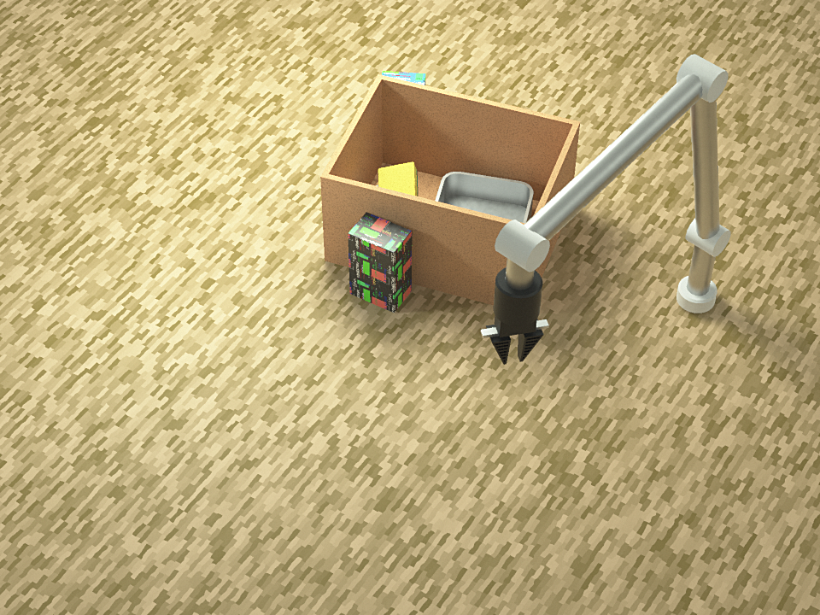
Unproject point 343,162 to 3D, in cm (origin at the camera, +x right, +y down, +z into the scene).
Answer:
(-12.2, -26.7, 307.2)

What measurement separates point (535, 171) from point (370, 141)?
324mm

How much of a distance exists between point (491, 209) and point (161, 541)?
954 millimetres

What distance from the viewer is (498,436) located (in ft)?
9.448

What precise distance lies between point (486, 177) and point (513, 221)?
809mm

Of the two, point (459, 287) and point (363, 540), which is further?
point (459, 287)

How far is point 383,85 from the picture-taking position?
3.182 metres

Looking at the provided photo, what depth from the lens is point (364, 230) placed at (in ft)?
9.794

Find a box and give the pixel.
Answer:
(380, 261)

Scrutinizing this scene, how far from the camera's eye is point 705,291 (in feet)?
10.001

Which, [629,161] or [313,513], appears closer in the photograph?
[629,161]

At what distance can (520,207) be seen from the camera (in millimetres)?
3245

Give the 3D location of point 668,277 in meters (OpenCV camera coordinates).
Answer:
(0.486, -0.057, 3.132)

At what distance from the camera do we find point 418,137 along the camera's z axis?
3248mm

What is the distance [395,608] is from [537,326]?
0.510 metres

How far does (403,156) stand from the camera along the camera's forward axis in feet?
10.831

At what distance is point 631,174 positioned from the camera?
130.60 inches

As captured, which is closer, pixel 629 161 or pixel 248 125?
pixel 629 161
